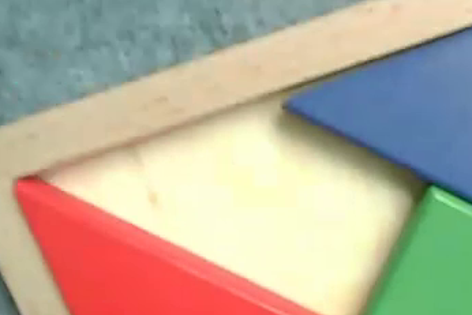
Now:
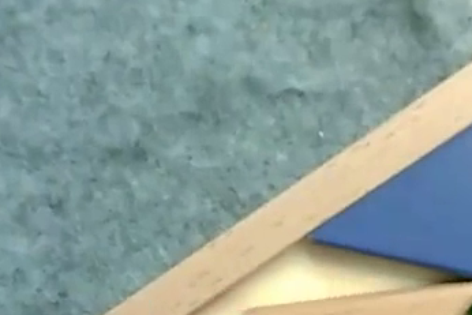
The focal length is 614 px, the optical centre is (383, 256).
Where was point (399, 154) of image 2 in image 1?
[401, 29]
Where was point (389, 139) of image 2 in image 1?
[396, 10]
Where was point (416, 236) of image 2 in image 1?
[395, 119]
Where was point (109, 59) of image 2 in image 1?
out of view
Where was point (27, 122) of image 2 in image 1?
out of view
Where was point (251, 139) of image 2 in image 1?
out of view
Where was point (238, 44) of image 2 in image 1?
out of view
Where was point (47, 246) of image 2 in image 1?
out of view
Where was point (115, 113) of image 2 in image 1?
out of view
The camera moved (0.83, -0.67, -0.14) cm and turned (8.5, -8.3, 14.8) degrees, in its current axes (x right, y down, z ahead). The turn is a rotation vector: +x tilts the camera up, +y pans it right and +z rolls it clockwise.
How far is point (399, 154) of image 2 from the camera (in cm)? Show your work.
In image 1: (401, 29)
Lens distortion: small
Without the rotation = (401, 29) rotated by (-8.5, 8.3, -14.8) degrees = (442, 117)
Disparity in x = 442 - 399 = 43 px
Pixels from centre = 442 - 383 = 59 px
Depth = (focal length * move right - pixels from centre * move ahead) / disparity = (614 * 0.83 - 59 * (-0.14)) / 43 = (509.62 - (-8.26)) / 43 = 517.88 / 43 = 12.0 cm
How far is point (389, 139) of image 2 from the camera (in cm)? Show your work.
In image 1: (396, 10)
Lens distortion: small
Without the rotation = (396, 10) rotated by (-8.5, 8.3, -14.8) degrees = (433, 102)
Disparity in x = 433 - 389 = 44 px
Pixels from centre = 433 - 383 = 50 px
Depth = (focal length * move right - pixels from centre * move ahead) / disparity = (614 * 0.83 - 50 * (-0.14)) / 44 = (509.62 - (-7)) / 44 = 516.62 / 44 = 11.7 cm
